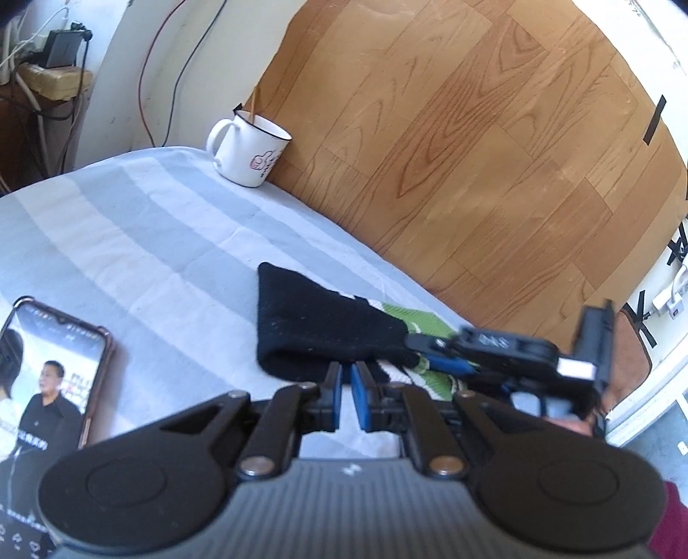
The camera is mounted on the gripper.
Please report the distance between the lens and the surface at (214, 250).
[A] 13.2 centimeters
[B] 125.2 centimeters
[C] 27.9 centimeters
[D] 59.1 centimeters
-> [C] 27.9 centimeters
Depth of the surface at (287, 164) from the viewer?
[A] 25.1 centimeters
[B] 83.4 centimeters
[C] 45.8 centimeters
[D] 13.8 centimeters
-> [C] 45.8 centimeters
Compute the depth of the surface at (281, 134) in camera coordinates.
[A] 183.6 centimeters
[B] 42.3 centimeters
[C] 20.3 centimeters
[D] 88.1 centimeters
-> [B] 42.3 centimeters
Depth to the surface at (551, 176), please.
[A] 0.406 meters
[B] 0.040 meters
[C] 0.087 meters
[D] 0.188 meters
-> [A] 0.406 meters
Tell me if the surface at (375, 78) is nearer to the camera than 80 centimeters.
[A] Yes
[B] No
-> [A] Yes
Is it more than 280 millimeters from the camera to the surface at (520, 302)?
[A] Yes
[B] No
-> [A] Yes
